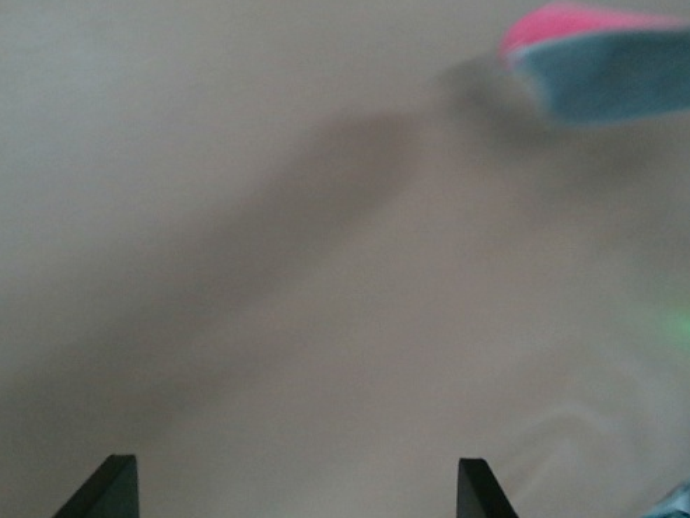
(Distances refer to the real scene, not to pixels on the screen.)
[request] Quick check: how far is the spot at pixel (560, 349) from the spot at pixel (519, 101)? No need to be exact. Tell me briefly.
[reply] Close to 0.34 m.
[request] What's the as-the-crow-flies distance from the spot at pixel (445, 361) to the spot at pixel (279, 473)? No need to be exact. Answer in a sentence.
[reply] It's about 0.23 m.
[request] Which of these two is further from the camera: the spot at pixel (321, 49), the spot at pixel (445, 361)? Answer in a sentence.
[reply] The spot at pixel (445, 361) is more distant.
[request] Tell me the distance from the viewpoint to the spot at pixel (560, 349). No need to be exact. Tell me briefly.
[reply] Around 0.74 m.
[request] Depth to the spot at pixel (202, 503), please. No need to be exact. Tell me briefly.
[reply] Looks like 0.55 m.
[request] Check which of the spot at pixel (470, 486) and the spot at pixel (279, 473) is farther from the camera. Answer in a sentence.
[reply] It's the spot at pixel (279, 473).
